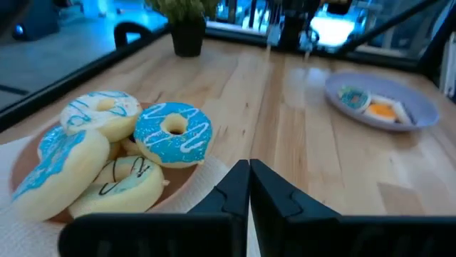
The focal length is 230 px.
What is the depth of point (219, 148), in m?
0.315
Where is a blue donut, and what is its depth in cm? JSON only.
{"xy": [50, 168], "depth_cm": 16.8}
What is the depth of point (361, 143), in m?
0.350
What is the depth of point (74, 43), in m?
2.663
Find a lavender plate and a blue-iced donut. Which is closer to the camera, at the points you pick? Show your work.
Lavender plate: at (420, 107), depth ~ 42.2 cm
Blue-iced donut: at (173, 130), depth ~ 24.9 cm
Depths: 24.9 < 42.2
Closer to the camera: blue-iced donut
